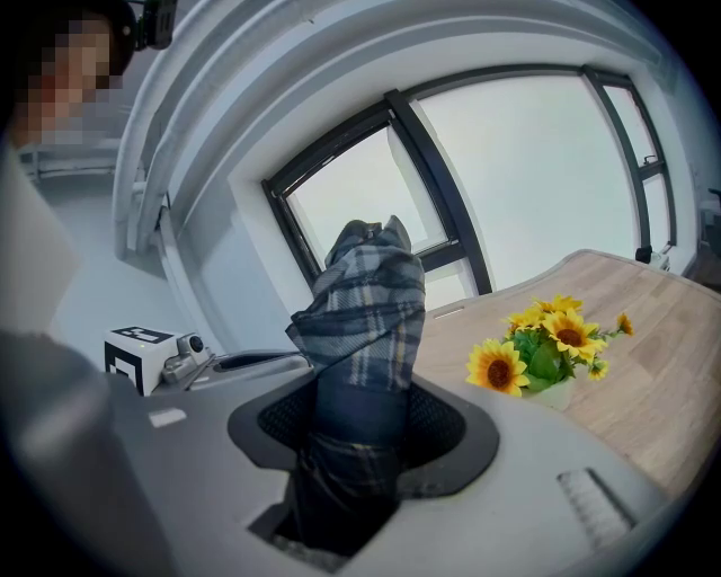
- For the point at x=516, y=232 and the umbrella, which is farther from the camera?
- the point at x=516, y=232
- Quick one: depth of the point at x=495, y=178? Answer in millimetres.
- 640 millimeters
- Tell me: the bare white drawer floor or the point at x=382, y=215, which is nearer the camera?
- I can't find the bare white drawer floor in this picture.
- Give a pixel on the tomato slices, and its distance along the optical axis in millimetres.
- This photo doesn't show any tomato slices.
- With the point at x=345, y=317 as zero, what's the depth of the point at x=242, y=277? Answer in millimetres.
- 752 millimeters
